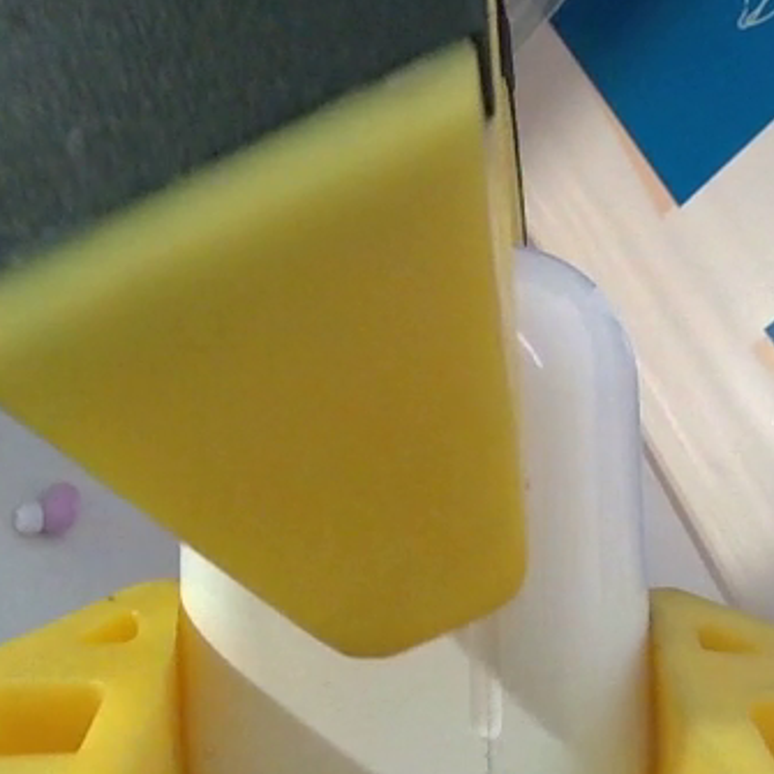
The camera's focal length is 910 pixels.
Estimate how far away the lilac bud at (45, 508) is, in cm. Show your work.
Physical size: about 2.3 cm
Opposite edges: (17, 508), (77, 508)
Apparent size = 77 - 17 = 60 px
Depth = focal length * physical size / apparent size = 910 * 2.3 / 60 = 34.9 cm
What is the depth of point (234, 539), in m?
0.064
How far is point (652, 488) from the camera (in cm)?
67.7
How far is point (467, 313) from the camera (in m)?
0.054
